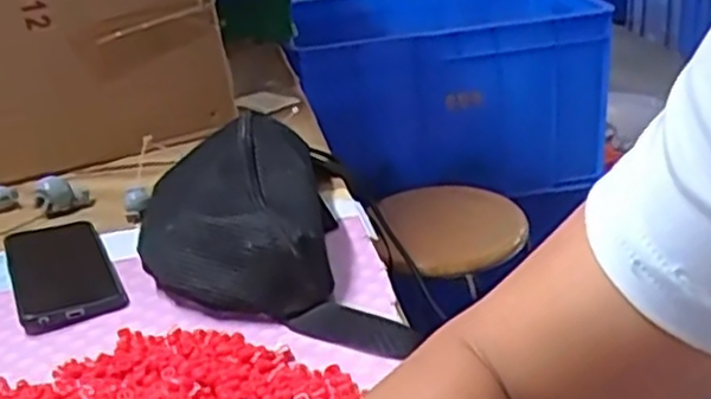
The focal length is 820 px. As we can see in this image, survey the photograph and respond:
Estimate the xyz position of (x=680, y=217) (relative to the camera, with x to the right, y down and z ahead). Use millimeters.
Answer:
(99, 5, 251)

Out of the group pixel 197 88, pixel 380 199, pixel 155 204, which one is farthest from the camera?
pixel 380 199

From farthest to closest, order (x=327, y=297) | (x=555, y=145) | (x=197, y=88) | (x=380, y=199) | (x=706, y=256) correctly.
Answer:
(x=555, y=145)
(x=380, y=199)
(x=197, y=88)
(x=327, y=297)
(x=706, y=256)

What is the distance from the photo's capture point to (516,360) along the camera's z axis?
11.82 inches

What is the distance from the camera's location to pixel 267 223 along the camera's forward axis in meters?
0.60

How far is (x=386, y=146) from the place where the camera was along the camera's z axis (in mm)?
1395

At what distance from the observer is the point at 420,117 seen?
146.1cm

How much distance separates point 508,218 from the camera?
154.7 centimetres

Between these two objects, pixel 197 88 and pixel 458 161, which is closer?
pixel 197 88

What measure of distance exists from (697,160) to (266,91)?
0.95 meters

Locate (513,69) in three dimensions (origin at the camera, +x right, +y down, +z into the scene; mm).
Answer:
(303, -250, 1570)

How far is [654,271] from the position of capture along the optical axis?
25.8 cm

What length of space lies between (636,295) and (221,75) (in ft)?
2.78

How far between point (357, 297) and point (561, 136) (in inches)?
43.67

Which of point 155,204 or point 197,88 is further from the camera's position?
point 197,88

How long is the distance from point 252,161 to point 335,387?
0.766 feet

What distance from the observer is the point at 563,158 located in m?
1.63

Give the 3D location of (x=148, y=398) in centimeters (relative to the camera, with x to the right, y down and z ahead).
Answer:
(-11.9, 11.5, 46.9)

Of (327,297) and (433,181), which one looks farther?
(433,181)

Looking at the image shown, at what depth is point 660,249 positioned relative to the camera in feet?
0.84

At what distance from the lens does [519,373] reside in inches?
11.76

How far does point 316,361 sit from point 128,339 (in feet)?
0.48

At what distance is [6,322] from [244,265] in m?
0.21
